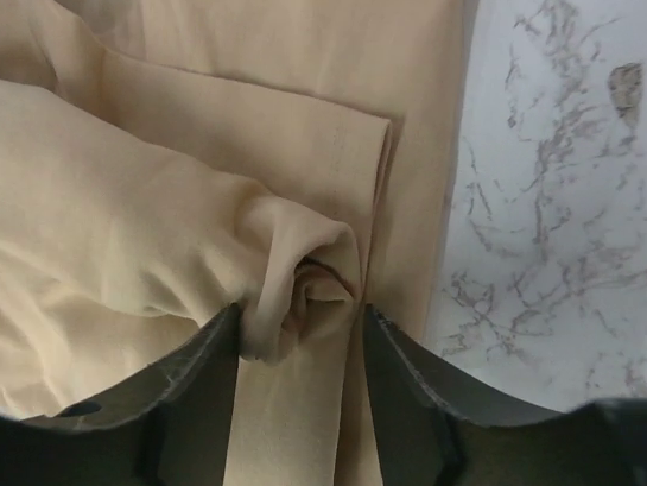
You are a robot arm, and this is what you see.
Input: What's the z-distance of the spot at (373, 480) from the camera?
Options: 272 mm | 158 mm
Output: 158 mm
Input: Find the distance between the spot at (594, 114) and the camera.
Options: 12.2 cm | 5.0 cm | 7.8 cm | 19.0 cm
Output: 12.2 cm
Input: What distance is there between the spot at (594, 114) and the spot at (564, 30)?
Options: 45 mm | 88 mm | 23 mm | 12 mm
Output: 23 mm
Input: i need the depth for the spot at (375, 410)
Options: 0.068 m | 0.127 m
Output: 0.127 m
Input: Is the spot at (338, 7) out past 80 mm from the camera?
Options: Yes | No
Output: Yes
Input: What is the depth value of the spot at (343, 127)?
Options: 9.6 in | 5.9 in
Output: 5.9 in
